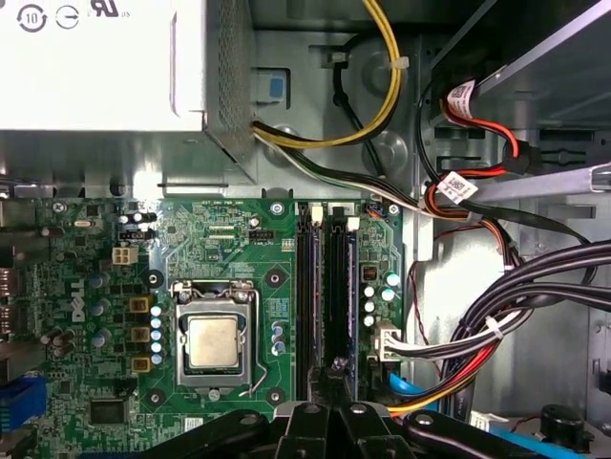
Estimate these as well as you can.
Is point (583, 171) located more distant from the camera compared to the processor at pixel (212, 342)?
No.
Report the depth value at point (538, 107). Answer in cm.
19.7 centimetres.
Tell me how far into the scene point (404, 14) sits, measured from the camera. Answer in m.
0.218 metres.
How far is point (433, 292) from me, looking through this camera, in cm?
25.8 centimetres.
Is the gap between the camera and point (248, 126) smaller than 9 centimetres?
No.
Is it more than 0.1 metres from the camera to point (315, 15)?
Yes.
